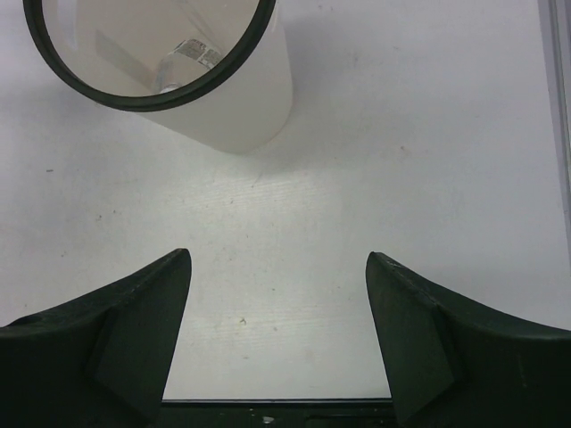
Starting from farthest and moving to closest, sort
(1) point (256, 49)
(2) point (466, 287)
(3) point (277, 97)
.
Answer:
1. (2) point (466, 287)
2. (3) point (277, 97)
3. (1) point (256, 49)

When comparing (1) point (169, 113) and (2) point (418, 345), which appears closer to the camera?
(2) point (418, 345)

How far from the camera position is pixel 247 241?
484 millimetres

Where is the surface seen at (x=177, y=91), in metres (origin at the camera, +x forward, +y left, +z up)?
(0.250, 0.076, 0.087)

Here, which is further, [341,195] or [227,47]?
[341,195]

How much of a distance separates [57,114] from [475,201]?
61.7 cm

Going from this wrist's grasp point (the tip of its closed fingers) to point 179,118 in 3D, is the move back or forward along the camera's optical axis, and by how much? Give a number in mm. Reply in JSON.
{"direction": "forward", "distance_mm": 139}

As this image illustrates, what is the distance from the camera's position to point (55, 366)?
0.061 meters

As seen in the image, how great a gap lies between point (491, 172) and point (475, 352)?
445 millimetres

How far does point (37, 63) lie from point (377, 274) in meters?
0.646

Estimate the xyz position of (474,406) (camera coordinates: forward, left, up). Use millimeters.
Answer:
(69, -38, -39)

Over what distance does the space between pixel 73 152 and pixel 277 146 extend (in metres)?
0.316

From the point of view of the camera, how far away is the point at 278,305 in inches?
18.68

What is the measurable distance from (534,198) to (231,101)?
1.276 feet

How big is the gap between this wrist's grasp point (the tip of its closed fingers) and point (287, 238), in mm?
328

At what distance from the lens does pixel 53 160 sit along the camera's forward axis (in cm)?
53.5

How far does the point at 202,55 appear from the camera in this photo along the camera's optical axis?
36.9 centimetres

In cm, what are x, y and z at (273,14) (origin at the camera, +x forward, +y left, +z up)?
(25.3, 0.7, 14.4)

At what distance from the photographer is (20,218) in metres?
0.539

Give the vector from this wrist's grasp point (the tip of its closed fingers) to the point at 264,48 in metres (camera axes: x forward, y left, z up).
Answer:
(0.117, 0.012, 0.144)

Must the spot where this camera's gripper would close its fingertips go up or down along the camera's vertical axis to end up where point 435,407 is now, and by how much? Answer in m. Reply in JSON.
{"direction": "down", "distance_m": 0.028}

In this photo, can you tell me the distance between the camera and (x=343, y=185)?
468mm

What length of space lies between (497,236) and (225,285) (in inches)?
14.15

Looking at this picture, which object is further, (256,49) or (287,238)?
(287,238)

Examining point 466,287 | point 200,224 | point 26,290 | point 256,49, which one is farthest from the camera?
point 26,290

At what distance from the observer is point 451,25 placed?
455 millimetres

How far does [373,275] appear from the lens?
0.140m
